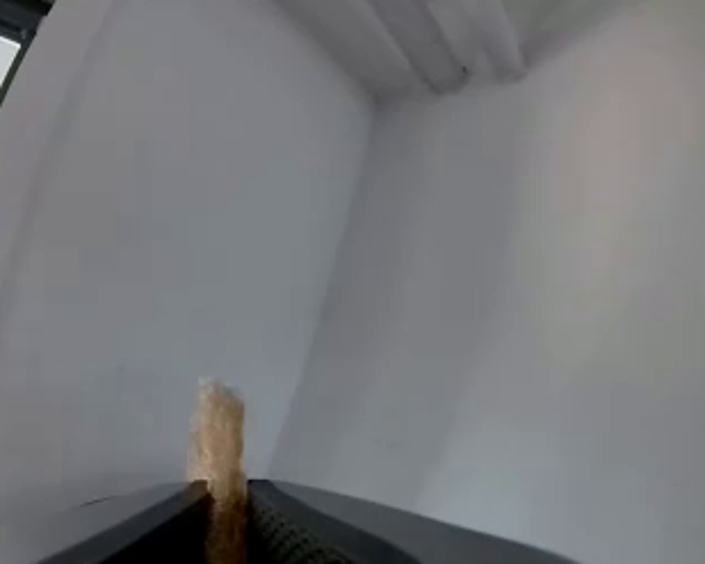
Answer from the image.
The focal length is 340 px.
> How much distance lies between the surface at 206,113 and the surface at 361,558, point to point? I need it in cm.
90.3 cm
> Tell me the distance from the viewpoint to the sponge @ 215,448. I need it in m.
0.093 m
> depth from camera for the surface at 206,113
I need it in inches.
29.5 in
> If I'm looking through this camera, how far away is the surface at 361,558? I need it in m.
0.063 m
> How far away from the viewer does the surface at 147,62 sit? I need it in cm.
60.8 cm
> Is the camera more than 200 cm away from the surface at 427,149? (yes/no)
No
